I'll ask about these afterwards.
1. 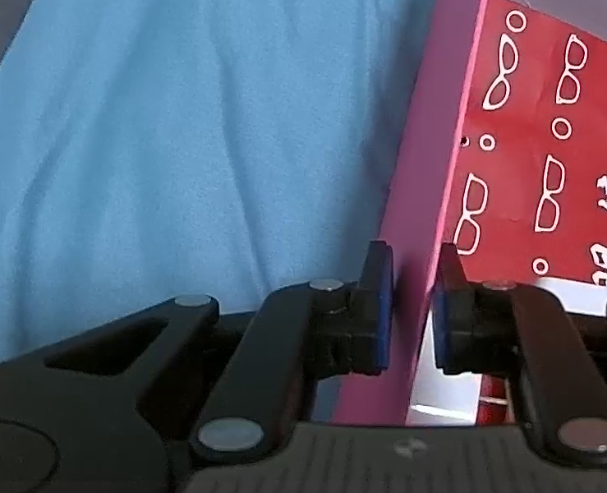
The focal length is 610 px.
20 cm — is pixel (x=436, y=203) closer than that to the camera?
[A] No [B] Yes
B
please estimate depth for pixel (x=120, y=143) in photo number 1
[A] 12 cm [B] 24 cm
B
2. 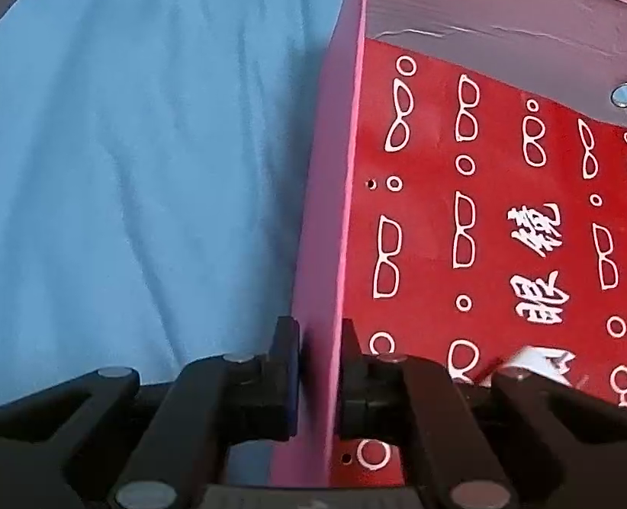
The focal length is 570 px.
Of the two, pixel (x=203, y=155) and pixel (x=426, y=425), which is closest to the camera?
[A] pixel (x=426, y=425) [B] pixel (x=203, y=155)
A
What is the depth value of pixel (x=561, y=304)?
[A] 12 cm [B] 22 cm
B
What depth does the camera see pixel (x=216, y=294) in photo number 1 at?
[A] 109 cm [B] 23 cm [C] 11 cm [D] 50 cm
B
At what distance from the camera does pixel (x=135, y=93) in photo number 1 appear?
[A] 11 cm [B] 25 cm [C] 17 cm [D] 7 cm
B
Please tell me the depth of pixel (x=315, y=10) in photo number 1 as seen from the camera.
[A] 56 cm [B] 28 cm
B
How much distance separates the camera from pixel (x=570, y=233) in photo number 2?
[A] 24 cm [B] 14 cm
A
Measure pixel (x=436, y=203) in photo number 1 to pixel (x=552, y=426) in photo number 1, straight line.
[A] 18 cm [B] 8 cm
B
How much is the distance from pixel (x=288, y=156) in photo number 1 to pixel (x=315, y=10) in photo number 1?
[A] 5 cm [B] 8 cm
B
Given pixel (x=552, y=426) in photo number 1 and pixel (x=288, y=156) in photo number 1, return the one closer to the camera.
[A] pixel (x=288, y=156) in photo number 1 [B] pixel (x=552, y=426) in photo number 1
B
